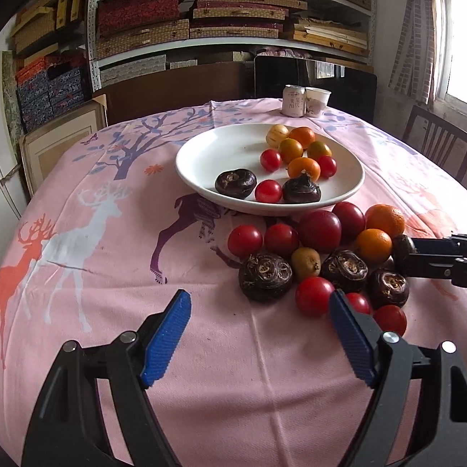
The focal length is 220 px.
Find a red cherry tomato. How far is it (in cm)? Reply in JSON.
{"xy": [314, 295], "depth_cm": 14.7}
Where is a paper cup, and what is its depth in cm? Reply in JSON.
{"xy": [317, 102], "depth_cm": 51.8}
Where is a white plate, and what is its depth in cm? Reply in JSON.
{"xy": [205, 158], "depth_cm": 30.5}
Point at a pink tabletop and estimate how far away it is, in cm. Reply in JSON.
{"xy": [119, 287], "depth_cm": 16.6}
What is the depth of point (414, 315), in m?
0.149
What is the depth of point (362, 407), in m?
0.099
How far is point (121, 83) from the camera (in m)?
0.819
